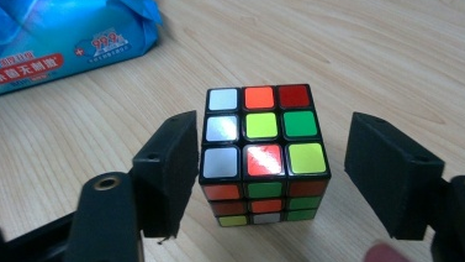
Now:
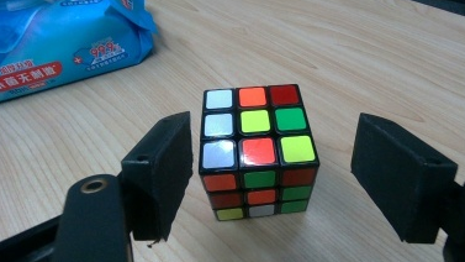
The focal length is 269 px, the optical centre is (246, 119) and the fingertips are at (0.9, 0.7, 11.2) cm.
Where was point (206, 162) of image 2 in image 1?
[207, 171]
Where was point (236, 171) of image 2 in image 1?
[239, 181]
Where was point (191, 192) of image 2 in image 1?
[195, 194]
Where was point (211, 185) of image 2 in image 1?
[212, 195]
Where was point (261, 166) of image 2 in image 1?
[267, 176]
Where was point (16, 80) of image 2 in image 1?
[17, 73]
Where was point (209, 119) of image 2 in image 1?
[211, 121]
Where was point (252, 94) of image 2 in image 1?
[259, 94]
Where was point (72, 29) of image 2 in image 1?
[73, 19]
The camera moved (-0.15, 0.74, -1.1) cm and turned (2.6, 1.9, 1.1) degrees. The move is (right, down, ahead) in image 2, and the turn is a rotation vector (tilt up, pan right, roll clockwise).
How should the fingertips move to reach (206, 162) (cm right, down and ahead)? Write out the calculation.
Same point in image 1: (207, 171)
Lens distortion: small
With the camera's turn undone = (207, 171) rotated by (-2.6, -1.9, -1.1) degrees = (199, 185)
Parallax in y = 185 - 162 = 23 px
Pixels from centre = 185 - 119 = 66 px
Depth = (focal length * move down - pixels from centre * move ahead) / parallax = (269 * 0.74 - 66 * (-1.1)) / 23 = (199.06 - (-72.6)) / 23 = 271.66 / 23 = 11.8 cm
Right of the camera = (x - centre x) * depth / focal length = (206 - 246) * 11.8 / 269 = -1.8 cm
Down from the camera = (y - centre y) * depth / focal length = (162 - 119) * 11.8 / 269 = 1.9 cm
From the fingertips = (right, down, depth) - fingertips = (-1.8, 1.9, 11.8) - (0.9, 0.7, 11.2) = (-2.7, 1.2, 0.6) cm
Between the fingers? maybe
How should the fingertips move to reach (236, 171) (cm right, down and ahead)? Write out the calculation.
Same point in image 1: (239, 181)
Lens distortion: small
With the camera's turn undone = (239, 181) rotated by (-2.6, -1.9, -1.1) degrees = (231, 194)
Parallax in y = 194 - 171 = 23 px
Pixels from centre = 194 - 119 = 75 px
Depth = (focal length * move down - pixels from centre * move ahead) / parallax = (269 * 0.74 - 75 * (-1.1)) / 23 = (199.06 - (-82.5)) / 23 = 281.56 / 23 = 12.2 cm
Right of the camera = (x - centre x) * depth / focal length = (236 - 246) * 12.2 / 269 = -0.5 cm
Down from the camera = (y - centre y) * depth / focal length = (171 - 119) * 12.2 / 269 = 2.4 cm
From the fingertips = (right, down, depth) - fingertips = (-0.5, 2.4, 12.2) - (0.9, 0.7, 11.2) = (-1.4, 1.7, 1.0) cm
Between the fingers? no
